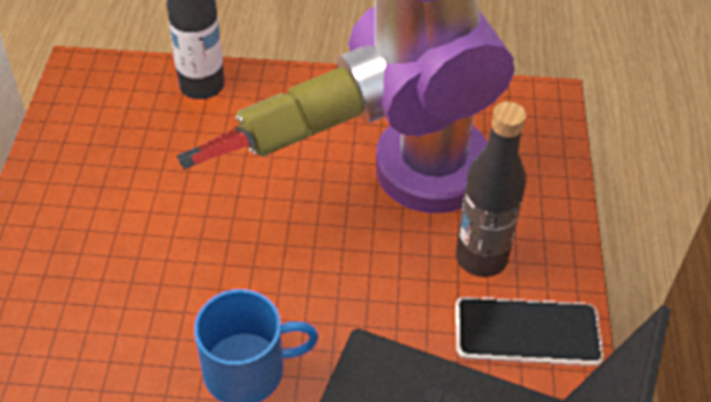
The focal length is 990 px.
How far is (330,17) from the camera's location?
90.45 inches

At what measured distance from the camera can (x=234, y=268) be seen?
3.597 ft

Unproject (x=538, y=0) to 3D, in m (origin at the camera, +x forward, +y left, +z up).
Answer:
(2.348, -0.440, 0.481)

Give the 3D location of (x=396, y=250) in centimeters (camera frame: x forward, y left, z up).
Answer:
(111.6, -4.6, -5.5)

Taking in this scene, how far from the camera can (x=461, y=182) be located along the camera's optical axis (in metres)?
1.134

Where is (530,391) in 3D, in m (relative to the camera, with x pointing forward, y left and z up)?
(0.999, -0.173, -0.188)

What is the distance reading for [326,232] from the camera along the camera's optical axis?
1.129m

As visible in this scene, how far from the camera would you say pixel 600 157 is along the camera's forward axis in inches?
80.31

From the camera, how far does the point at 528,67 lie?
7.226 ft

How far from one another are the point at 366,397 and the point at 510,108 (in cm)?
31.7

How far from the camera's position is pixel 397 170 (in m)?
1.143

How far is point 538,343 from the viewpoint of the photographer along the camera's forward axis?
103.6cm

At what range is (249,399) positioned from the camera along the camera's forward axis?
98.6 cm
